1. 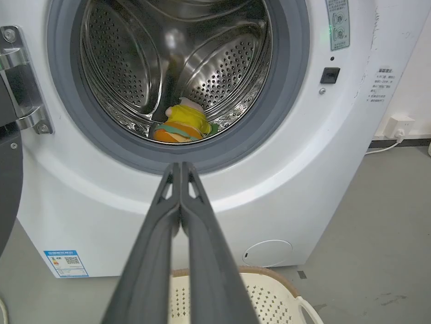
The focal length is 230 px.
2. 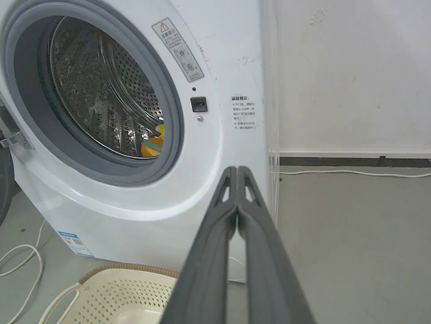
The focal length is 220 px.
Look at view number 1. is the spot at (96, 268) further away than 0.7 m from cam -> Nope
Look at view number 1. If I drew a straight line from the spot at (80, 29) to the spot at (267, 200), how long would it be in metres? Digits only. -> 0.388
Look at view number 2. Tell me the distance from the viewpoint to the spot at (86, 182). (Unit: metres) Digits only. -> 0.505
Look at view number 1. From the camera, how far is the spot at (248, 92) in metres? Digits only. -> 0.667
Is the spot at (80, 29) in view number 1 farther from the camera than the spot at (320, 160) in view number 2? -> Nope
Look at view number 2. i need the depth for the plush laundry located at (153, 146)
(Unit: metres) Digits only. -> 0.583
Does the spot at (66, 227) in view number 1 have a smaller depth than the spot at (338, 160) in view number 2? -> Yep
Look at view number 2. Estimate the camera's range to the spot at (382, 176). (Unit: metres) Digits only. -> 0.766
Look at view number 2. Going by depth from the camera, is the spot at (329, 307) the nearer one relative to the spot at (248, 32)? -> Nope
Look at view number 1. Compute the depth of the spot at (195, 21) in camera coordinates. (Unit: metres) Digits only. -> 0.573
